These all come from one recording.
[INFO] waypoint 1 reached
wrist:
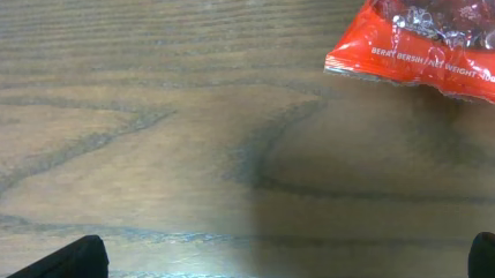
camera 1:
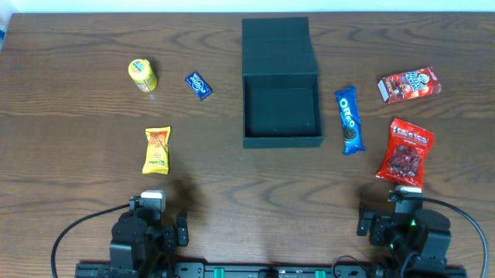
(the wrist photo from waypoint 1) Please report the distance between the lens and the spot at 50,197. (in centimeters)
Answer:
roughly 20.0 cm
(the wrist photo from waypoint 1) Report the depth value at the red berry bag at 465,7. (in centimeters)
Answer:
roughly 16.0 cm
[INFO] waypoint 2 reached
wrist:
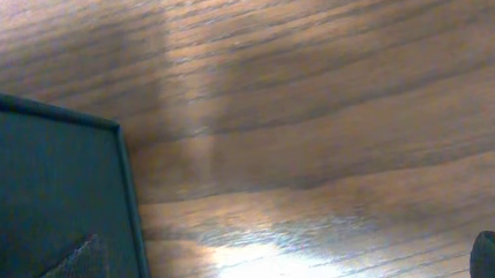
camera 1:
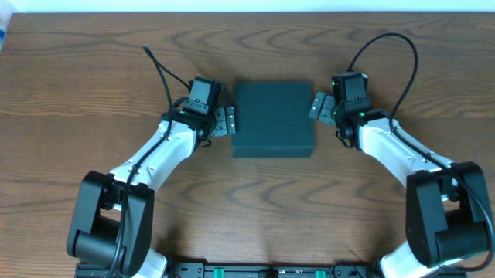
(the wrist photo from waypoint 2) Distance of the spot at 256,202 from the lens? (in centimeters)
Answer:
roughly 14.8 cm
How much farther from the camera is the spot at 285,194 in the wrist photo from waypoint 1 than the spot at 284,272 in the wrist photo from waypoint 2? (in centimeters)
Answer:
3.6 cm
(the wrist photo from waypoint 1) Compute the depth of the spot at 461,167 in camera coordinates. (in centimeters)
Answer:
roughly 16.9 cm
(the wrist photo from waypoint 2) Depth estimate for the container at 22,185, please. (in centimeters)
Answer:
roughly 11.0 cm
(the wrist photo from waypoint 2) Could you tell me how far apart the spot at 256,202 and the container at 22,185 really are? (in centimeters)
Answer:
roughly 7.7 cm
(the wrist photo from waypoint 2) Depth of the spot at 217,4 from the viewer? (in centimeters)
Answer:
roughly 16.0 cm
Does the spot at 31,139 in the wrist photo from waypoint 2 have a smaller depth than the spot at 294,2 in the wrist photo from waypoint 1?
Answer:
yes
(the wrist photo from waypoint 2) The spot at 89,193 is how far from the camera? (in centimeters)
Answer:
roughly 13.5 cm
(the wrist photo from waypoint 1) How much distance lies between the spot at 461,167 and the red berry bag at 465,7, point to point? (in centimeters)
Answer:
roughly 7.4 cm
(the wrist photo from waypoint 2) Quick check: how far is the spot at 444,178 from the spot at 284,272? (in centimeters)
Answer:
roughly 7.0 cm
